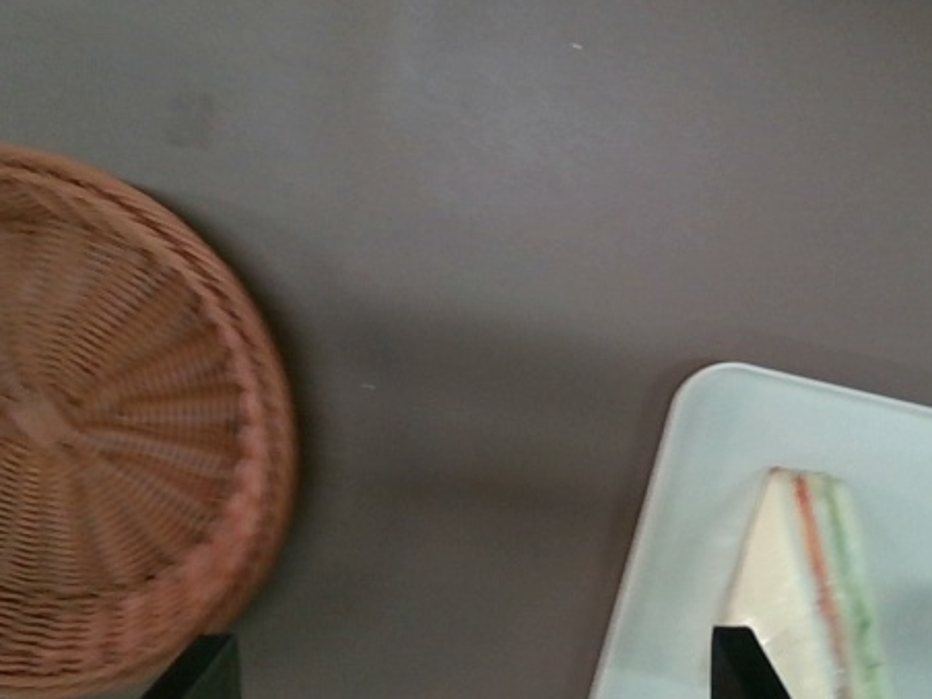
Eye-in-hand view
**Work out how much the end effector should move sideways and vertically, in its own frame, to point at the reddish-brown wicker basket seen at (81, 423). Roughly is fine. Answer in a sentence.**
Aligning the claw with the reddish-brown wicker basket seen at (81, 423) in the gripper's own frame takes 24 cm left and 4 cm down.

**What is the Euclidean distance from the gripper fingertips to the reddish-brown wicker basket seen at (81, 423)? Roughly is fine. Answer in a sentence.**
The fingertips are 38 cm from the reddish-brown wicker basket.

